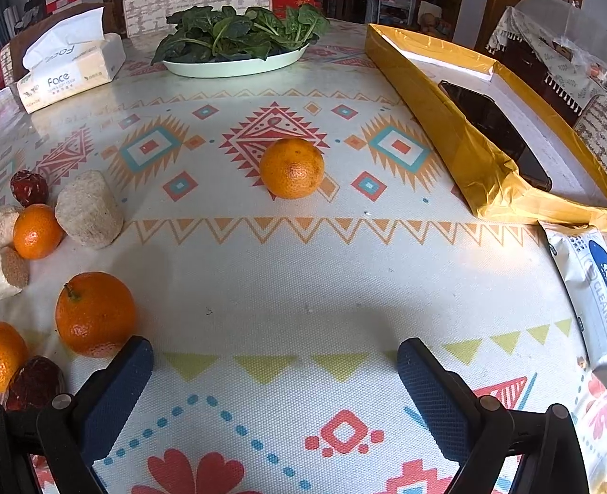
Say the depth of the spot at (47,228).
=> ~114 millimeters
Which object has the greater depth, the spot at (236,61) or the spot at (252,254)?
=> the spot at (236,61)
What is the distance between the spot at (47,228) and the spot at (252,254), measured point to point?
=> ~117 millimeters
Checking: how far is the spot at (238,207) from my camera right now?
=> ~155 millimeters
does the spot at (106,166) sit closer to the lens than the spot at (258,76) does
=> yes
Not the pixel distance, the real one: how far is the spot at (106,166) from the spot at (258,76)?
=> ~172 millimeters
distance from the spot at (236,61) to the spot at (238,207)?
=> ~172 millimeters
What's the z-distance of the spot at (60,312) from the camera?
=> ~83 millimeters
